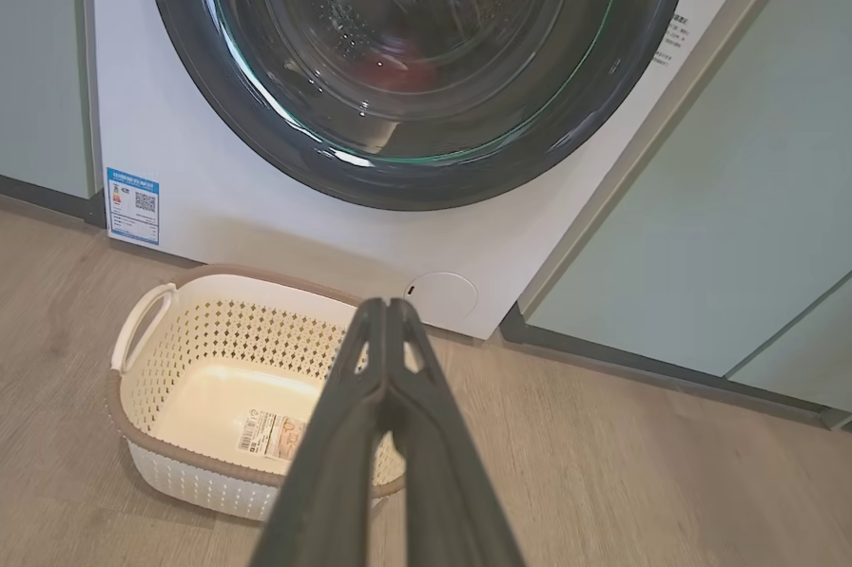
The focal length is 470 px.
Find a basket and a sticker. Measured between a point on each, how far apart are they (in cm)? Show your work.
Basket: pixel (218, 378), depth ~ 58.8 cm
Sticker: pixel (133, 191), depth ~ 62.4 cm
Gap across the image ~ 27.5 cm
Depth gap = 62.4 - 58.8 = 3.6 cm
Total distance = sqrt(gap across the image**2 + depth gap**2) = sqrt(27.5**2 + 3.6**2) = 27.7 cm
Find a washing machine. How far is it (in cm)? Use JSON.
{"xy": [383, 86], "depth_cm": 52.9}
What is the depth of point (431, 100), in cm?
52.4
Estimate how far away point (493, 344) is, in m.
0.81
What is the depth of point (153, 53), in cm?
50.4
